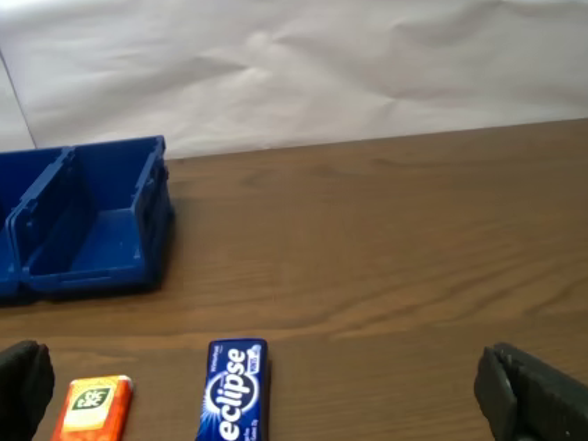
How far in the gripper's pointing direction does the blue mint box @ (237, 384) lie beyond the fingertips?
Roughly 0.111 meters
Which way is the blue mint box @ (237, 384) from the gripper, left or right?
Left
